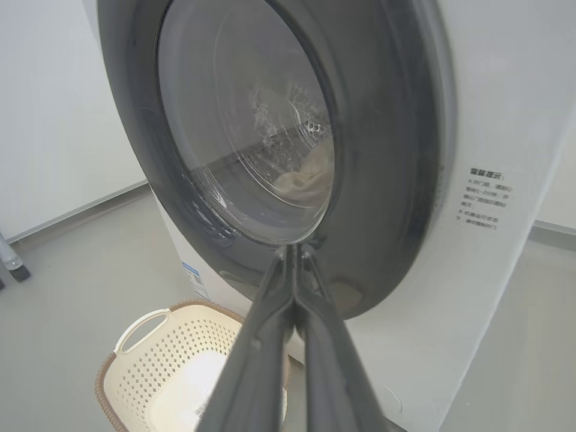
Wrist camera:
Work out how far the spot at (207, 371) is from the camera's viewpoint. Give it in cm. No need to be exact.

58 cm

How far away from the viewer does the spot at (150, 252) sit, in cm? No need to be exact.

93 cm

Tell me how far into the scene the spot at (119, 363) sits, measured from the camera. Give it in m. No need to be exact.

0.48 m

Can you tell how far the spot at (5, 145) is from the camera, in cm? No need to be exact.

92 cm

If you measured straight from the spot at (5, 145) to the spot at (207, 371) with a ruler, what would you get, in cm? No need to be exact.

96 cm

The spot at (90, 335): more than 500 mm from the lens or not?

Yes

